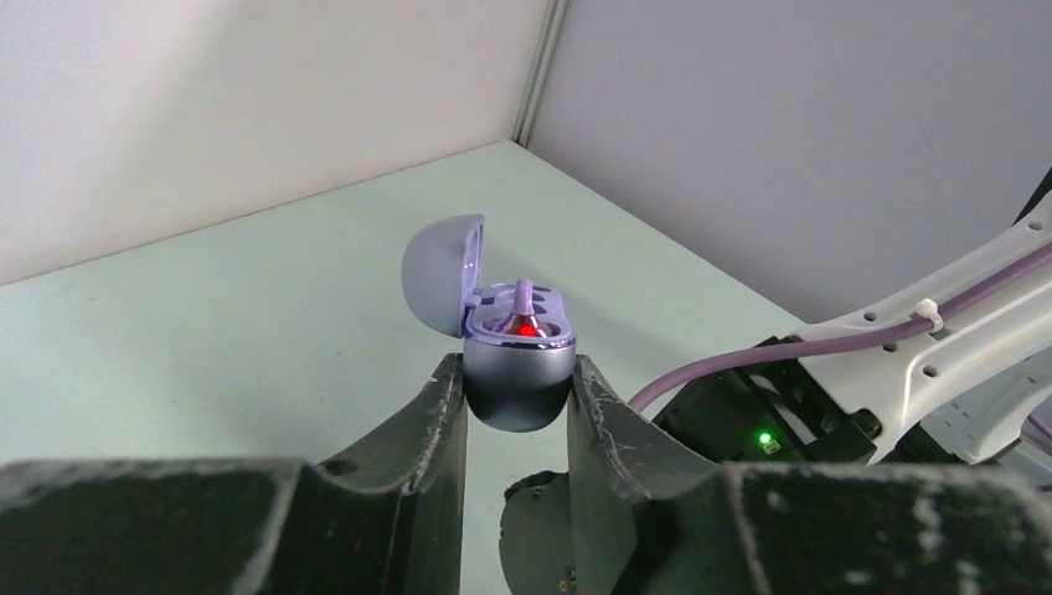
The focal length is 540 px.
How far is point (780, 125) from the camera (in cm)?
79.5
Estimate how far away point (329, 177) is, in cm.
74.4
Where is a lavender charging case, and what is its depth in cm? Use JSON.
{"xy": [516, 366], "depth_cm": 12.0}
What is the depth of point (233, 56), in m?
0.553
